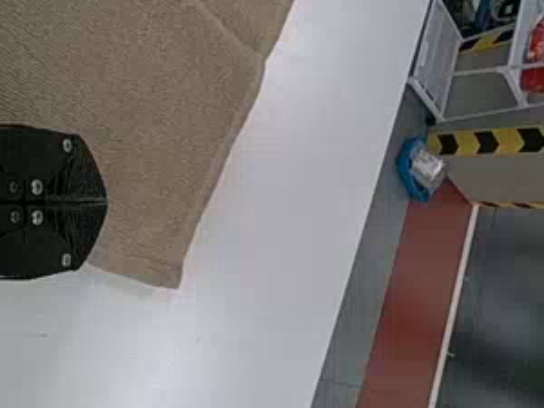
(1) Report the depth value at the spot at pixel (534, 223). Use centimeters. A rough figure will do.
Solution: 396 centimeters, roughly.
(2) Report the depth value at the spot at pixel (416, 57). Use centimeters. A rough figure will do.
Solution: 205 centimeters, roughly.
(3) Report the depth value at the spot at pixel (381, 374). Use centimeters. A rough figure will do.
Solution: 210 centimeters, roughly.
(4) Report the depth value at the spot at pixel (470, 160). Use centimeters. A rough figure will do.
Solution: 223 centimeters, roughly.
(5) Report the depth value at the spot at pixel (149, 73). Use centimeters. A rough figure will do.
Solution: 24 centimeters, roughly.
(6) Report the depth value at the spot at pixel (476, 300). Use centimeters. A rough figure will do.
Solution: 299 centimeters, roughly.
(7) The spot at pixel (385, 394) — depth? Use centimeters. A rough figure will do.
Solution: I'd estimate 213 centimeters.
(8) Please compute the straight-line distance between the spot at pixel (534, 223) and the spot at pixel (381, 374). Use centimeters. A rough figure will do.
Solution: roughly 277 centimeters
